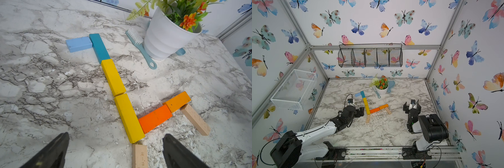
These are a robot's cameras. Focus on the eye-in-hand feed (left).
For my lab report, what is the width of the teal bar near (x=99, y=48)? around 3.2 cm
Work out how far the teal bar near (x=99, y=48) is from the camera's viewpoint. around 26.7 cm
